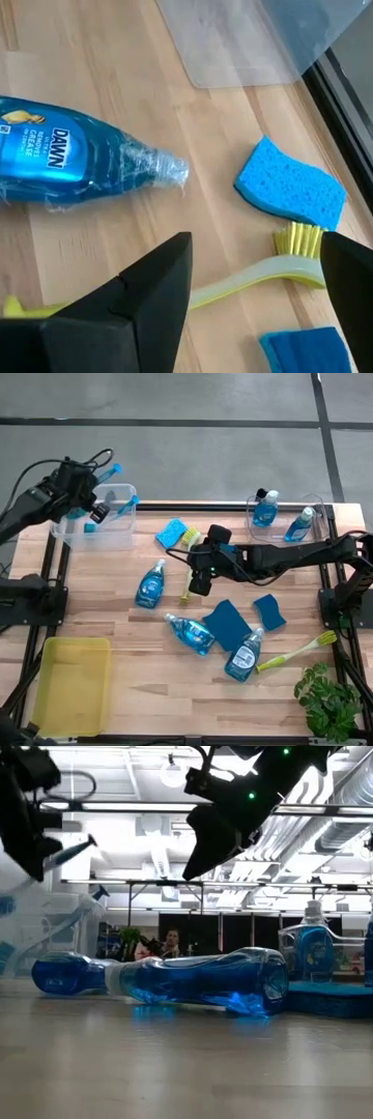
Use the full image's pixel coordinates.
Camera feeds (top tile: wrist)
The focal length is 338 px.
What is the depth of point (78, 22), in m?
0.328
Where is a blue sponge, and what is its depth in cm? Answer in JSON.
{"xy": [291, 192], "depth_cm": 31.8}
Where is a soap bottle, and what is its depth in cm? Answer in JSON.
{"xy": [28, 150], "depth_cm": 21.5}
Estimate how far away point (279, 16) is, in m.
0.299
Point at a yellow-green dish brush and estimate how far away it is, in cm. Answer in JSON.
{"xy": [239, 280], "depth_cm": 25.8}
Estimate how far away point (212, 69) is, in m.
0.348
